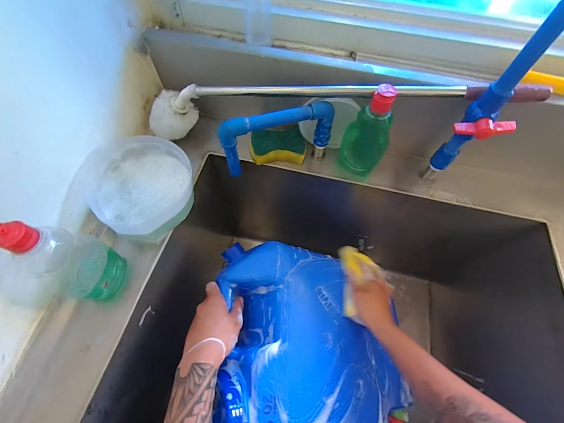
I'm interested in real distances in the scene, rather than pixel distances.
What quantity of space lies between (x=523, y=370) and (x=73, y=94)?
0.785 metres

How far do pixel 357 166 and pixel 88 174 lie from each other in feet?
1.387

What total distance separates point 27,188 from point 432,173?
0.579m

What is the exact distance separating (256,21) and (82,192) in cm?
36.2

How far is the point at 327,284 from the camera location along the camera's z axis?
479 millimetres

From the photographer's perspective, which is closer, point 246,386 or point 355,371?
point 246,386

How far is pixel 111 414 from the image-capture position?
1.155ft

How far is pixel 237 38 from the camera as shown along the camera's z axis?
460 millimetres

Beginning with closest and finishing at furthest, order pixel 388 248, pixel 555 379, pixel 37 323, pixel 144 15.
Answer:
1. pixel 37 323
2. pixel 555 379
3. pixel 144 15
4. pixel 388 248

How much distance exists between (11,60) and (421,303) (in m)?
0.908

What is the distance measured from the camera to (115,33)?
383 millimetres

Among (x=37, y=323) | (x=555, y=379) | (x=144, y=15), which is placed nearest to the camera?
(x=37, y=323)

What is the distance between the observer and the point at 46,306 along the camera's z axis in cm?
33.4

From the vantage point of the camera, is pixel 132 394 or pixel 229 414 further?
pixel 132 394

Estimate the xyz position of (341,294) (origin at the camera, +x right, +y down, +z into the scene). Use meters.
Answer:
(0.113, 0.157, 0.489)

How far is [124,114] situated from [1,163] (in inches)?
7.55

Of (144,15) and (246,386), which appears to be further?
(144,15)

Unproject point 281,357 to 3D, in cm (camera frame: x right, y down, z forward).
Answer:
(-0.1, 20.9, 37.2)

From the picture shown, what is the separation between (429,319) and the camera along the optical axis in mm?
698

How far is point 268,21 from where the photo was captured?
1.311 feet

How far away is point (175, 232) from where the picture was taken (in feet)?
1.391

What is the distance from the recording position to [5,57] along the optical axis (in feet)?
0.885

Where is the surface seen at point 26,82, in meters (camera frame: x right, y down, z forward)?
(-0.284, -0.143, 0.289)
